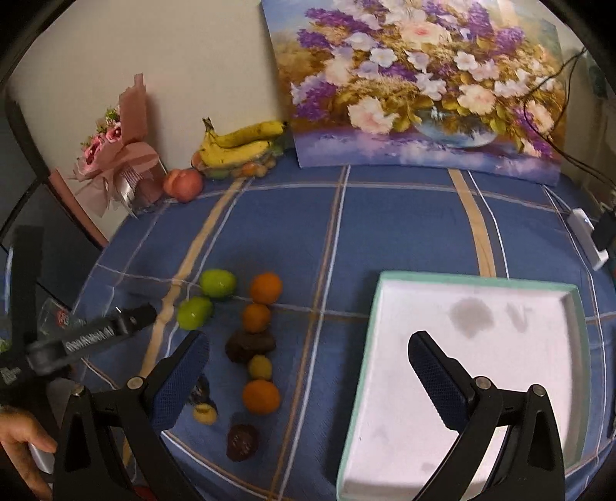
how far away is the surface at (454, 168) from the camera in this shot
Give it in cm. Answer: About 35.1cm.
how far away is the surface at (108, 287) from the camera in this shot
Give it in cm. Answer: About 38.0cm.
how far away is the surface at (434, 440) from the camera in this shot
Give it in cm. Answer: About 14.6cm.
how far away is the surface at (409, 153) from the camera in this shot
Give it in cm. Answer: About 36.4cm.
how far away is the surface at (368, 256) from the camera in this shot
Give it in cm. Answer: About 28.2cm.
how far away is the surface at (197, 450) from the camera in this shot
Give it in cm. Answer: About 17.8cm.
